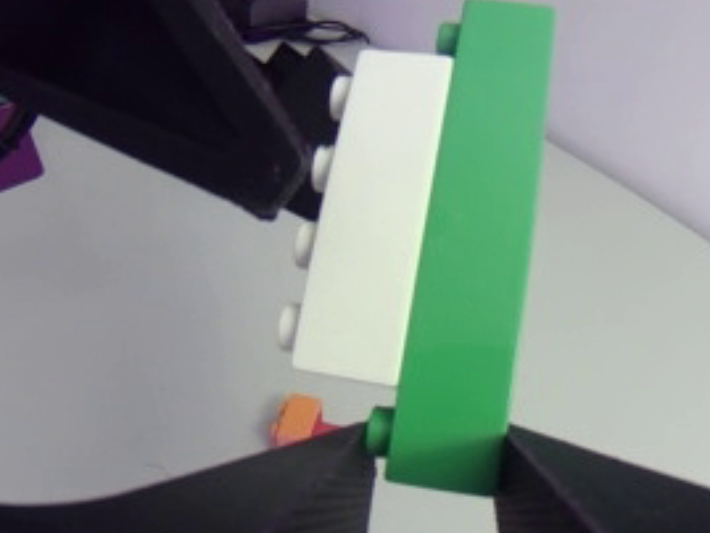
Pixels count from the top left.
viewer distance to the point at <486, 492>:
10.7 cm
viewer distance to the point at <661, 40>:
53.2 cm
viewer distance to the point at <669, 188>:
59.6 cm
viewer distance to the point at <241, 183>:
9.0 cm
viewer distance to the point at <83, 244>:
49.6 cm
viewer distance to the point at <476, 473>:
10.8 cm
